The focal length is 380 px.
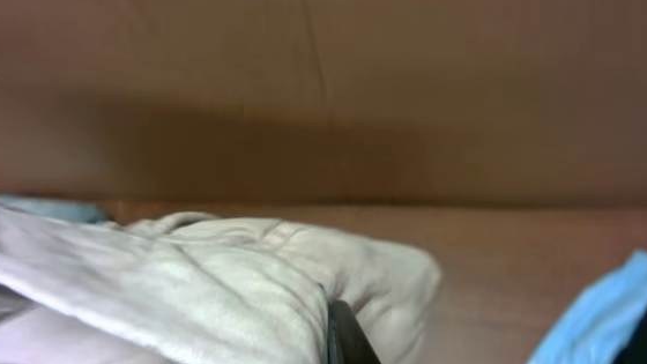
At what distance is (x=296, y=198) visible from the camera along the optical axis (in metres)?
0.63

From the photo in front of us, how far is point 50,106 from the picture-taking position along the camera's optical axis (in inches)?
18.75

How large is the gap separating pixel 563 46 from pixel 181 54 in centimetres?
35.7

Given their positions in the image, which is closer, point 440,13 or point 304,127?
point 440,13

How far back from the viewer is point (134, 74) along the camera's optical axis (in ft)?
1.34

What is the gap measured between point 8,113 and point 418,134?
0.55 meters

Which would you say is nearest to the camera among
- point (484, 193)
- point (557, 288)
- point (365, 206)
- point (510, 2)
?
point (510, 2)

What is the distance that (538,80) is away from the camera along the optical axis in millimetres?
368

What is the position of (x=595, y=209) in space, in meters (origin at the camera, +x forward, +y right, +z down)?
(0.547, 0.393, 0.040)

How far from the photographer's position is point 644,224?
1.717 feet

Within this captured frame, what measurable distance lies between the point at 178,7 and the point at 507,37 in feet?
0.95

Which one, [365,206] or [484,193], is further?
[365,206]

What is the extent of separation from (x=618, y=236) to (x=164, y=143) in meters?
0.64

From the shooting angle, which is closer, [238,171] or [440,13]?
[440,13]

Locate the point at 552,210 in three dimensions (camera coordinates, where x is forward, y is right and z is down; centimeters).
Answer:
(55.8, 33.8, 4.3)

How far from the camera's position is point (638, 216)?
20.89 inches

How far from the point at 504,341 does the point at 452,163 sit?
23.4 cm

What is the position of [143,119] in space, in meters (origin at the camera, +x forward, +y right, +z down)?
(0.478, -0.232, -0.081)

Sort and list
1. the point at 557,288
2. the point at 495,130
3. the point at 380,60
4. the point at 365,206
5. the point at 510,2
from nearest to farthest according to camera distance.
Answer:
the point at 510,2 < the point at 380,60 < the point at 495,130 < the point at 557,288 < the point at 365,206

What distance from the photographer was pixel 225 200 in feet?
2.16

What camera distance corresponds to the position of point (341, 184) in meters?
0.57

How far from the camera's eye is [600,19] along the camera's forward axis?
1.007 ft

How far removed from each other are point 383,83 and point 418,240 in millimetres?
274
